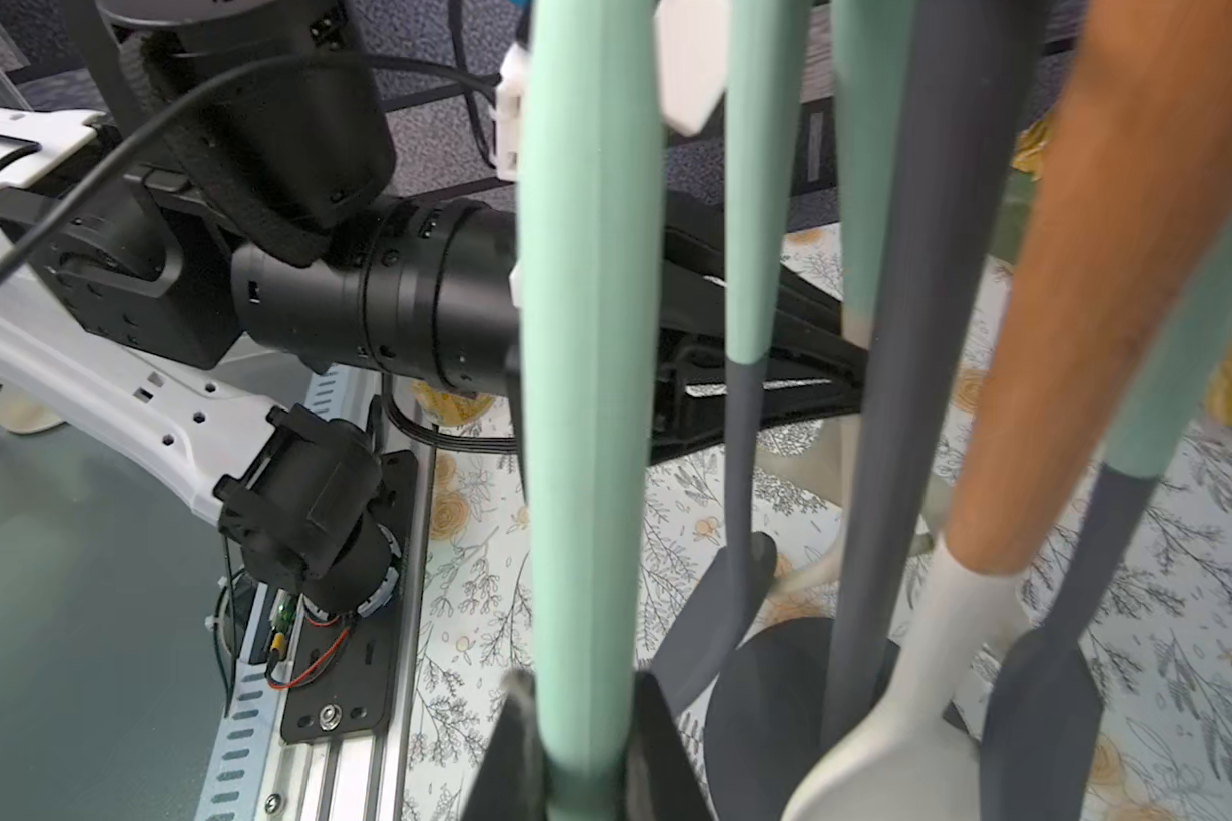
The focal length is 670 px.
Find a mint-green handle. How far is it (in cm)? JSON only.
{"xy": [594, 131], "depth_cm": 5.0}
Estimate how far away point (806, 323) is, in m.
0.191
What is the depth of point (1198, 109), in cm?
6.5
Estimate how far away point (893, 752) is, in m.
0.206
